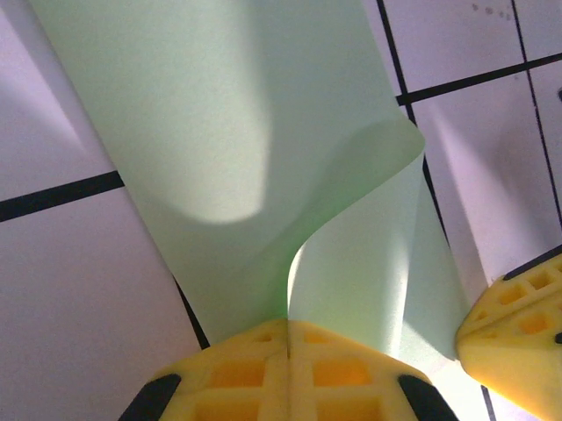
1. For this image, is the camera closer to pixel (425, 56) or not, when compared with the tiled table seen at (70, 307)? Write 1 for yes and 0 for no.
0
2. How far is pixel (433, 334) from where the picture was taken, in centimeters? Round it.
13 cm
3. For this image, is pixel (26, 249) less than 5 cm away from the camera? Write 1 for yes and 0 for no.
0
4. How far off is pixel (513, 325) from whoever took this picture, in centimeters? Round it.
12 cm
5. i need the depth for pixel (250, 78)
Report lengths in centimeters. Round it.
10 cm
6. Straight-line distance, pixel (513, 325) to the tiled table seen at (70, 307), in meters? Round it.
0.14 m
